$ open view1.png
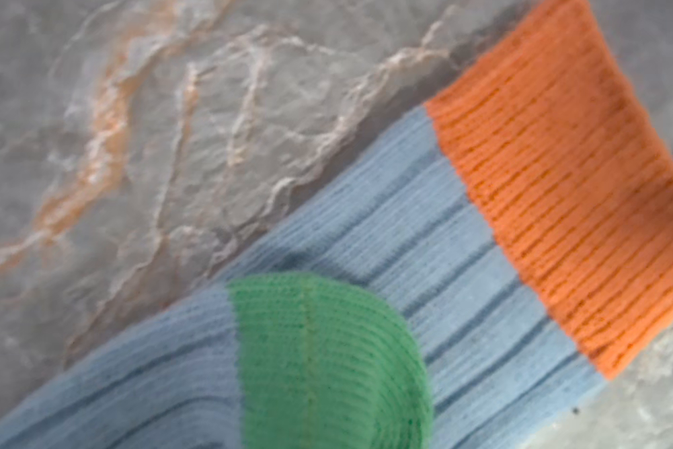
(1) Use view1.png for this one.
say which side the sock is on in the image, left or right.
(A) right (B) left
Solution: A
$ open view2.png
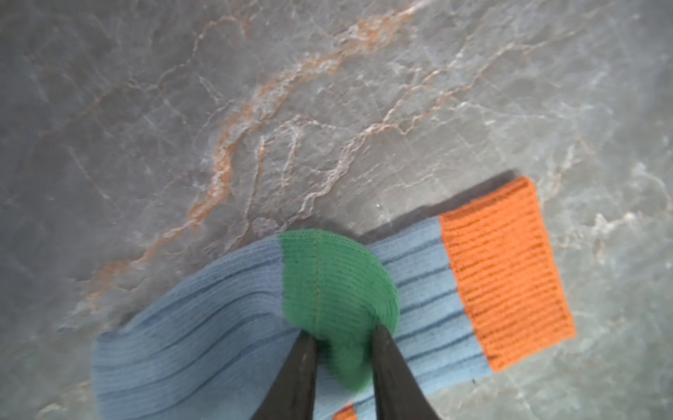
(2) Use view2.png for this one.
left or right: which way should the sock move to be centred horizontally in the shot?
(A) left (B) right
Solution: B
